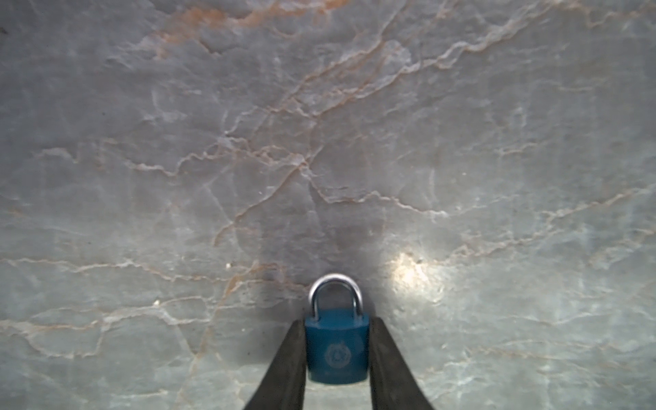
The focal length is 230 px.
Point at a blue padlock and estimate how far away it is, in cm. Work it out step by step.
Position in the image: (336, 328)
Endpoints: (305, 328), (368, 328)
Apparent size = 368 - 305 = 63 px
Actual size ≈ 2.4 cm
Depth = focal length × actual size / apparent size = 230 × 2.4 / 63 = 8.8 cm
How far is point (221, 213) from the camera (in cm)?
8.8
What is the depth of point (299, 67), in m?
0.078
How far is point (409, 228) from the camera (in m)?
0.090
